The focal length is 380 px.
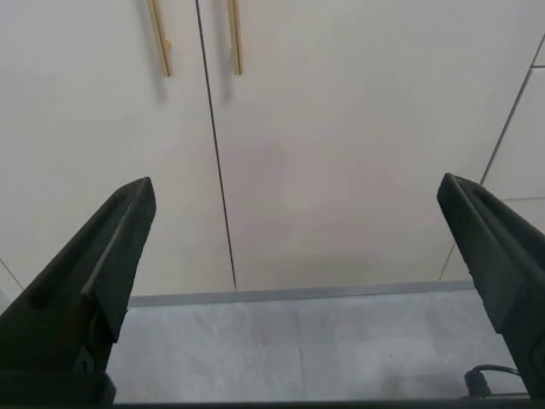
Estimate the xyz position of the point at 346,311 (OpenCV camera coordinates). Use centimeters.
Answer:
(15.7, 22.8, 81.2)

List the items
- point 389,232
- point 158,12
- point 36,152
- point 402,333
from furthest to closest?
point 402,333 > point 389,232 > point 36,152 > point 158,12

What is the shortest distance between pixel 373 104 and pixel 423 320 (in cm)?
52.1

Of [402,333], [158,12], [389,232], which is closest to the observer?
[158,12]

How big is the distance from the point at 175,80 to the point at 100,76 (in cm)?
8.7

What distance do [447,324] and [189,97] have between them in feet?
2.270

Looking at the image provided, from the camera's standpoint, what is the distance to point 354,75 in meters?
0.462

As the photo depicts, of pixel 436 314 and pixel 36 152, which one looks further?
pixel 436 314

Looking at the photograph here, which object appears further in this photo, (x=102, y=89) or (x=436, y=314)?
(x=436, y=314)

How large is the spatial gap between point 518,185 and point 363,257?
273mm

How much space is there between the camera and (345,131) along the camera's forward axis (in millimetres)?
514

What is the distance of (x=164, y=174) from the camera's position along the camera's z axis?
541 mm

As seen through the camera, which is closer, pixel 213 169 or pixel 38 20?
pixel 38 20

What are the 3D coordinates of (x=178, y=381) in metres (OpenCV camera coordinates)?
(-0.173, 0.326, 0.696)

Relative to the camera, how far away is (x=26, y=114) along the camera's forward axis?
0.470 metres

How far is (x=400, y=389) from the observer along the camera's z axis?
693mm

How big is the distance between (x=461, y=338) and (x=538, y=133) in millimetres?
447

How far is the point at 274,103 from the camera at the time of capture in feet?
1.573

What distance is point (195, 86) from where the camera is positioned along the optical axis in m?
0.457

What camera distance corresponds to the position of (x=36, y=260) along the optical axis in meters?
0.644

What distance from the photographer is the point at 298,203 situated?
594 mm

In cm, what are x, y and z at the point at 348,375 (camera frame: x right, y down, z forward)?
(14.2, 32.0, 70.8)

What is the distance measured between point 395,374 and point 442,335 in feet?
0.471
